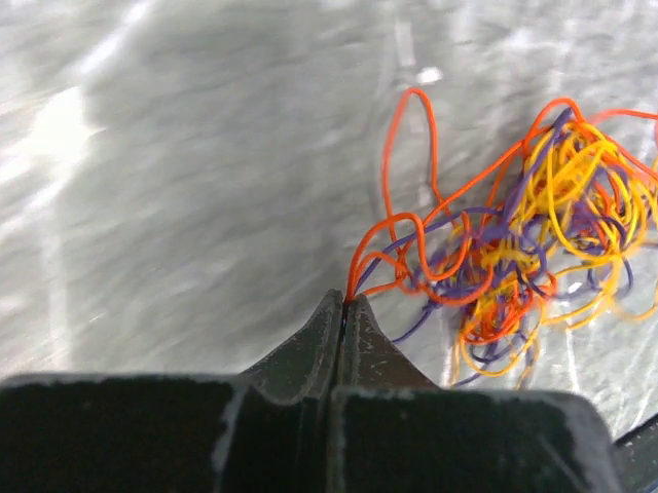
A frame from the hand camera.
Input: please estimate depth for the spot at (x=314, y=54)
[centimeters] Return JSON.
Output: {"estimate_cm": 14.9}
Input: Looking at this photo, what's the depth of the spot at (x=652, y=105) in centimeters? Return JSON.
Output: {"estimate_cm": 21.4}
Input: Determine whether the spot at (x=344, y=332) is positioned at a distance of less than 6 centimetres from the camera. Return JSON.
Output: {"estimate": false}
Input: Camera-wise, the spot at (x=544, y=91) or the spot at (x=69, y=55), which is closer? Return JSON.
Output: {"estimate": "spot at (x=69, y=55)"}
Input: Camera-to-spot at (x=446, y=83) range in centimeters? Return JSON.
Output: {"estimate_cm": 17.0}
